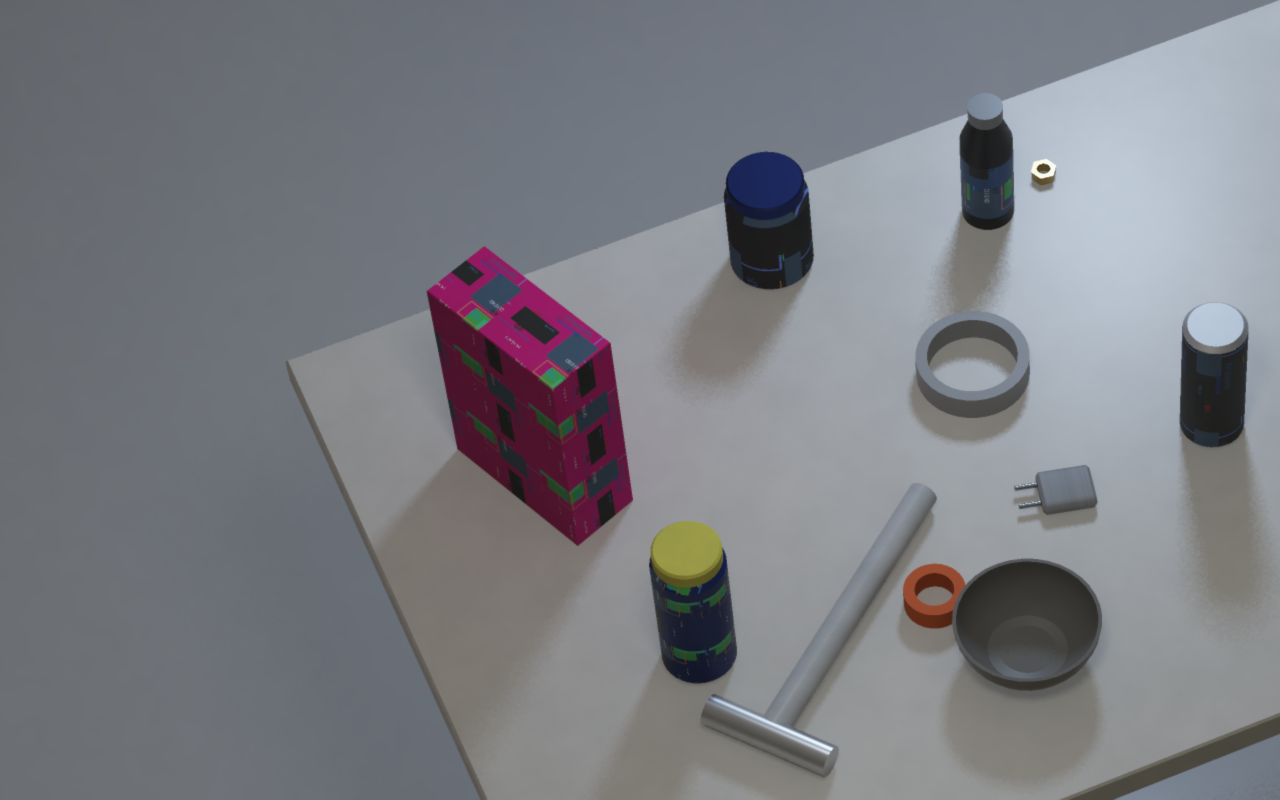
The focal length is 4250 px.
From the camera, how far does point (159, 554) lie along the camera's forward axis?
452.2 cm

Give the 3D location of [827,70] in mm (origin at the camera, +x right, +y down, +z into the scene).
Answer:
(214, -377, 4864)

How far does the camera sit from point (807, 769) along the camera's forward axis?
10.960 feet

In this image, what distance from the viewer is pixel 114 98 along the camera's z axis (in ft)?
16.174

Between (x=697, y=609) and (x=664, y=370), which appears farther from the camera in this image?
(x=664, y=370)

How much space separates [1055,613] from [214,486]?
4.613ft

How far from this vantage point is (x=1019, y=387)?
11.638 feet

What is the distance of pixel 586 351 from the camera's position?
132.13 inches

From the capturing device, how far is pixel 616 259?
12.099 ft

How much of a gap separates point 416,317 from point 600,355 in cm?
34.9

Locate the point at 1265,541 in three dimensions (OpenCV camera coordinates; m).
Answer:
(0.507, 0.115, 3.449)

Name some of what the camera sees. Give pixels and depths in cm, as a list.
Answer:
- jar (768, 220): 358.0 cm

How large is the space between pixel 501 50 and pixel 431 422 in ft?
4.579

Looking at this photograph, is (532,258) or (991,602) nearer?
(991,602)

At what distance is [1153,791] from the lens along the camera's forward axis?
13.907 feet

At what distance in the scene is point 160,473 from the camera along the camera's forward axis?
458.8cm

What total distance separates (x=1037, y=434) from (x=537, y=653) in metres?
0.459

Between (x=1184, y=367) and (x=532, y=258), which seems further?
(x=532, y=258)
